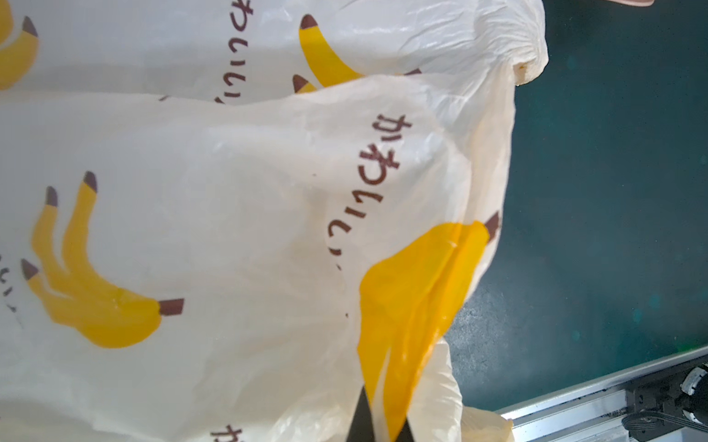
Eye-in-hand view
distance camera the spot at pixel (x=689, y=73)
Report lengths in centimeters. 33.5 cm
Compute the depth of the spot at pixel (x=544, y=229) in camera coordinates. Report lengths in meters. 0.320 m
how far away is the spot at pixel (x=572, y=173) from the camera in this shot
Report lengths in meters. 0.322 m
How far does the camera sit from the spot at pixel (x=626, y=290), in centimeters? 33.3 cm
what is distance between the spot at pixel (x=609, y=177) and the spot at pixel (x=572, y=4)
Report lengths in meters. 0.179 m
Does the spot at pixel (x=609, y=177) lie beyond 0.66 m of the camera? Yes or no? no
